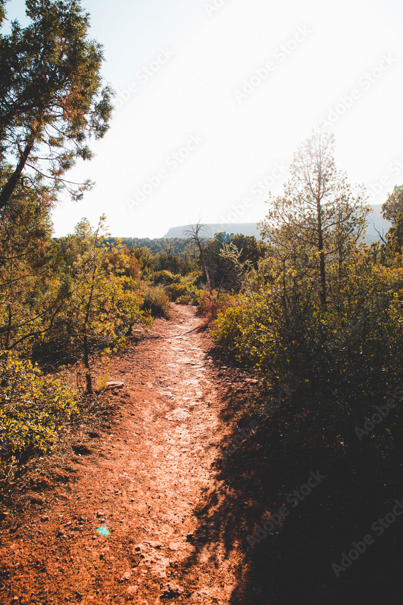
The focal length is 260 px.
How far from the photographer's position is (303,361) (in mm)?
3075

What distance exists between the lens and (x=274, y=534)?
2538 mm

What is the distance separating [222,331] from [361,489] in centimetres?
541

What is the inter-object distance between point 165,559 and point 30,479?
167cm

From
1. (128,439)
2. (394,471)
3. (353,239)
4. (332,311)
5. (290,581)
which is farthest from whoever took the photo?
(353,239)

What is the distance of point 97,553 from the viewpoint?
7.48 ft

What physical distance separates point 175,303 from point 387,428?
58.7ft

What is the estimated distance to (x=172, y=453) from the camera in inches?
158

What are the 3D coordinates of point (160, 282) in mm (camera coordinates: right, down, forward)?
(-4105, -1917, 25721)

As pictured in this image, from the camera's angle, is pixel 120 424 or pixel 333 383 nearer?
pixel 333 383

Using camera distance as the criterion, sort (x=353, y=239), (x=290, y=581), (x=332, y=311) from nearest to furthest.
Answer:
(x=290, y=581)
(x=332, y=311)
(x=353, y=239)

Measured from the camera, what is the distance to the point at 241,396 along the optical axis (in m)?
5.47

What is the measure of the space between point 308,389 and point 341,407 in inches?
17.2

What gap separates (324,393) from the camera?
285 centimetres

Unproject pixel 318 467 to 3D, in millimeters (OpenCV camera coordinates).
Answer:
(1372, 1941, 2965)

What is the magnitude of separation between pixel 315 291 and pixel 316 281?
0.57 ft

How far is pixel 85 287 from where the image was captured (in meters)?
4.47

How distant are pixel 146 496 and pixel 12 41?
657 cm

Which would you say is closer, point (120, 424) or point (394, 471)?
point (394, 471)

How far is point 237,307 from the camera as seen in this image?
710cm

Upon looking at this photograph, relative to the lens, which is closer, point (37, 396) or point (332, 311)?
point (37, 396)

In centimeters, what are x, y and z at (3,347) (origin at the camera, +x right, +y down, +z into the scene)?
(-272, 62, 350)

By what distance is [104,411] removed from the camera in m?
4.56
